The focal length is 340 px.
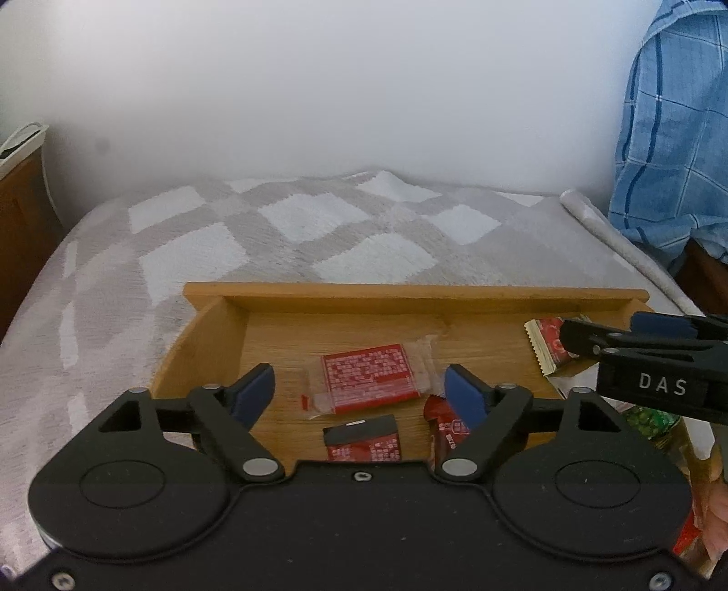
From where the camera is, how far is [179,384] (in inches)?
5.70

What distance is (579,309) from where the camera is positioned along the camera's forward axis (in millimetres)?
226

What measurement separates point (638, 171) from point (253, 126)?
0.531 meters

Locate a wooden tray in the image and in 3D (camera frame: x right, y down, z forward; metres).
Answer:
[319, 291], at (-0.026, 0.003, 0.203)

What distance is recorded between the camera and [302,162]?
0.404 m

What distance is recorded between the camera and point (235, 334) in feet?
0.629

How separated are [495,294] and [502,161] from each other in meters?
0.289

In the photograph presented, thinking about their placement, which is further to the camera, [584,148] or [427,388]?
[584,148]

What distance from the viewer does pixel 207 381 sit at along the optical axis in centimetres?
16.0

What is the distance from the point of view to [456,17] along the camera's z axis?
0.912 feet

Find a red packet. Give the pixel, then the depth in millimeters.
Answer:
(444, 428), 149 millimeters

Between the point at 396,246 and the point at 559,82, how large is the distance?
324 mm

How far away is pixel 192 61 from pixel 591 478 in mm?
448

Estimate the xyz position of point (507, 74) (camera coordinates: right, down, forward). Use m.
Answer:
(0.177, -0.259, 0.326)

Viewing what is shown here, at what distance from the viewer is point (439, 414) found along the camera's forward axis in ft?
0.512

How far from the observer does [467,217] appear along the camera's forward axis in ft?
1.148

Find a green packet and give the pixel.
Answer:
(651, 421)

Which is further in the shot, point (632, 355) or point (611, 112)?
point (611, 112)

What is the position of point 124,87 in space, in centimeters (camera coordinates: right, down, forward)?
(-29.2, -24.5, 28.4)

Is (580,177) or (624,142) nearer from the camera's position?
(624,142)
